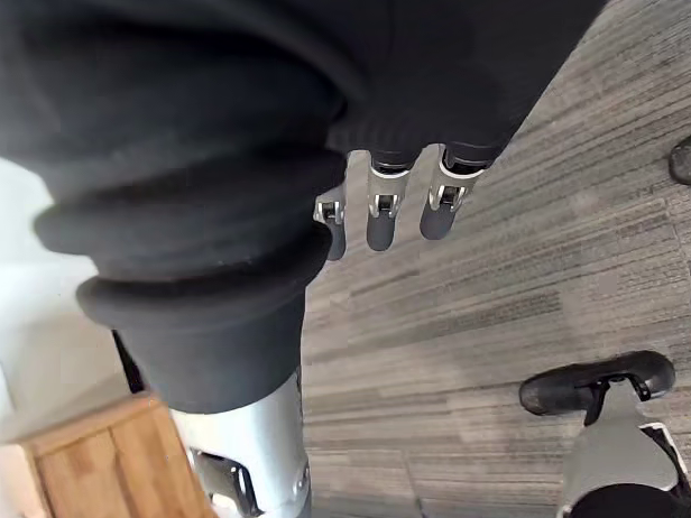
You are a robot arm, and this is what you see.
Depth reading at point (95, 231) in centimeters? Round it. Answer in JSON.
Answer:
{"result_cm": 5}
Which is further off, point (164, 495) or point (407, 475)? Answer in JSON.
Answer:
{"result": "point (164, 495)"}
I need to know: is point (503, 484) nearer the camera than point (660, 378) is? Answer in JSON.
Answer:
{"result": false}
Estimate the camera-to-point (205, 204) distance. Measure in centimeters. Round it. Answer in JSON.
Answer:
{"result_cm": 5}
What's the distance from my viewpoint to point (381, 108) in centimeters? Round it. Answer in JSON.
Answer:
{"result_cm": 7}
